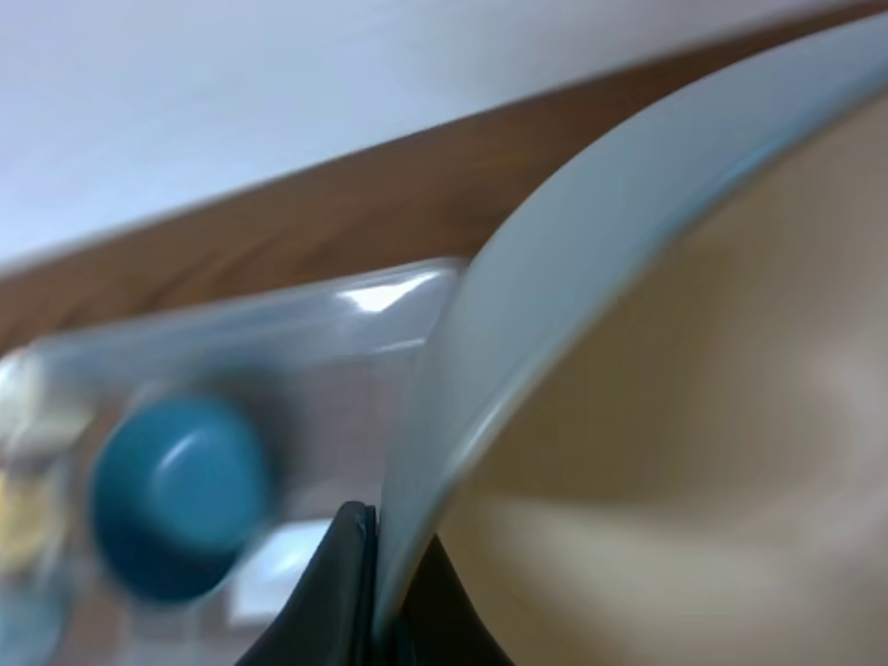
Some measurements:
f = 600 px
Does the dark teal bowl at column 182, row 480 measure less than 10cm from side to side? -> no
